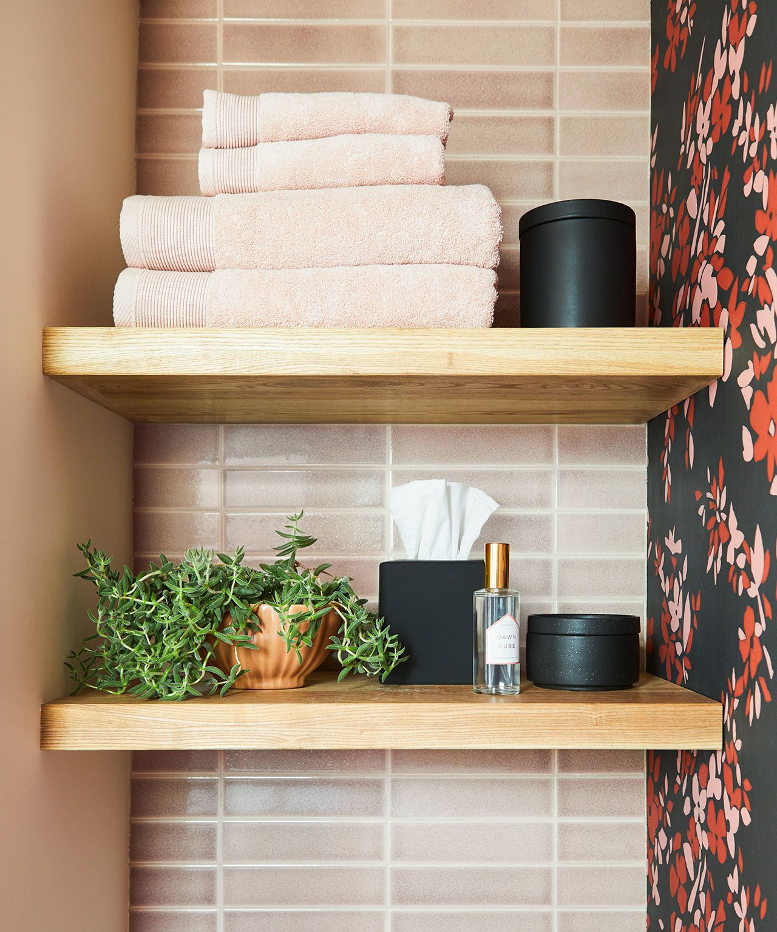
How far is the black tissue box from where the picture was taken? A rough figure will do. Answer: 1.5 metres
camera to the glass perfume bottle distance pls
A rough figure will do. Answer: 1.4 metres
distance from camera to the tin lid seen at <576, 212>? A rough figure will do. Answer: 1.4 metres
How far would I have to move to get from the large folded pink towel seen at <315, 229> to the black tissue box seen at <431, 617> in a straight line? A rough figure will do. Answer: 0.4 metres
